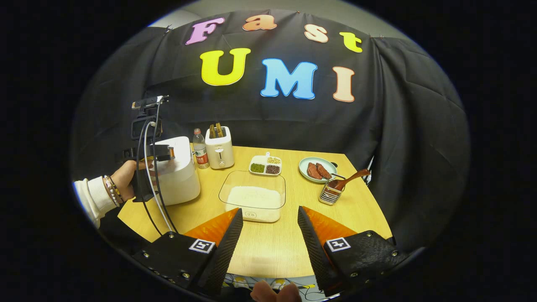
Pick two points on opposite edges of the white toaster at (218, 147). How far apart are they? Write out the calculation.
True size ≈ 11.3 cm
Endpoints: (206, 150), (232, 145)
Apparent size = √((232 - 206)² + (150 - 145)²) = 26 px
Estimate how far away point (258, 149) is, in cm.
80.4
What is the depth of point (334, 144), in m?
0.89
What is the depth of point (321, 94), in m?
0.71
